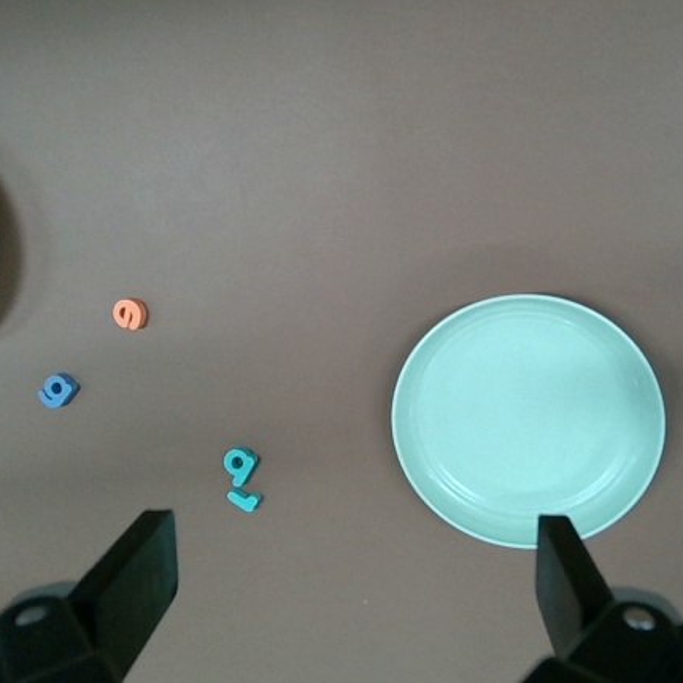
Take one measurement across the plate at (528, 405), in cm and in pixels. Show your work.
Real span ≈ 19.7 cm
Opposite edges: (396, 446), (659, 393)
Span in the image = sqrt((659 - 396)^2 + (446 - 393)^2) = 268 px
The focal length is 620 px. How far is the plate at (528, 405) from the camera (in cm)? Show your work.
Distance = focal length * real span / span in the image = 620 * 19.7 / 268 = 45.6 cm
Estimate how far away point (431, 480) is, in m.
0.487
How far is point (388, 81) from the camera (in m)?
0.448
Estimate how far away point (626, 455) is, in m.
0.458
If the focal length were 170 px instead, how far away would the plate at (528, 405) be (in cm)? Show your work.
Distance = focal length * real span / span in the image = 170 * 19.7 / 268 = 12.5 cm
